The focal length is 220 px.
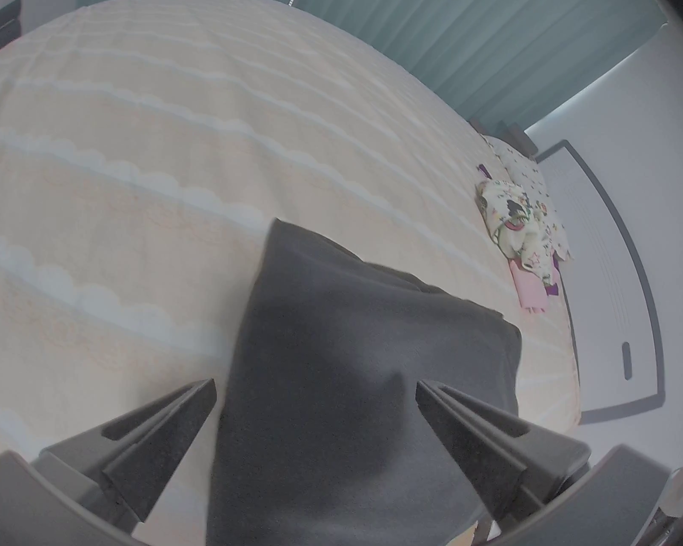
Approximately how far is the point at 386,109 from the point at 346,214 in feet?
0.98

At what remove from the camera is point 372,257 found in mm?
172

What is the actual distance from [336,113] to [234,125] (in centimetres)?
14.0

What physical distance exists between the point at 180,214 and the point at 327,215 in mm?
99

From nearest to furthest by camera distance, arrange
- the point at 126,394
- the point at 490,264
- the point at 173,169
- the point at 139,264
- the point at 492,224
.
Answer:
the point at 126,394 → the point at 139,264 → the point at 173,169 → the point at 490,264 → the point at 492,224

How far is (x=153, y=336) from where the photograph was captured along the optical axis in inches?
3.01

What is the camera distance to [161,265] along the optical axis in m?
0.09

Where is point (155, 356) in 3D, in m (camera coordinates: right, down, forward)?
(-0.082, 0.038, 0.074)

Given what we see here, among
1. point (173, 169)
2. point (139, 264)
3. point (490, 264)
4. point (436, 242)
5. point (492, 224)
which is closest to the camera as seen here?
point (139, 264)

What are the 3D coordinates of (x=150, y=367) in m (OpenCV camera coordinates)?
(-0.083, 0.042, 0.071)

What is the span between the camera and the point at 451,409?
66 millimetres

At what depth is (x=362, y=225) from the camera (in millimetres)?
179

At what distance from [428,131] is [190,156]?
0.47m

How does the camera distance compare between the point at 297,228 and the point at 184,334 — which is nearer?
the point at 184,334

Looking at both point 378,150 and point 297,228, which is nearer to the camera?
point 297,228

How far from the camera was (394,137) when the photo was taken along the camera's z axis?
290mm

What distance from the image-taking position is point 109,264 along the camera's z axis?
73 mm

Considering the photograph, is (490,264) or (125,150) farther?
(490,264)

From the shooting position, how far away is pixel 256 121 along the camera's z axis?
0.523 ft

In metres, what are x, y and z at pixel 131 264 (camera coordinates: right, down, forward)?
(-0.102, -0.005, 0.080)

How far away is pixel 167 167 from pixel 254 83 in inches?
6.18

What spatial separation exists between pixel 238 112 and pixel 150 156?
89 mm

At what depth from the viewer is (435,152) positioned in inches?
14.62
